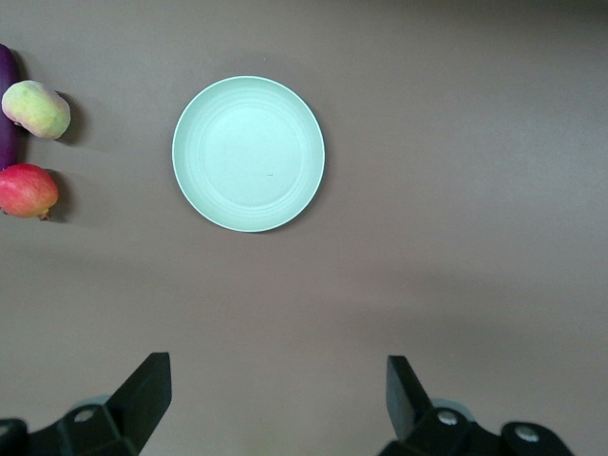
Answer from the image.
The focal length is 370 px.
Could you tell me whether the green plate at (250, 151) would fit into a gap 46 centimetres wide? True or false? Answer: true
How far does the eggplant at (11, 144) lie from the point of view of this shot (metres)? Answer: 0.551 metres
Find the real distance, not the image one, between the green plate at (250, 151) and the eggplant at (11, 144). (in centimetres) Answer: 36.1 centimetres
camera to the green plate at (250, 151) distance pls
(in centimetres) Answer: 56.1 centimetres
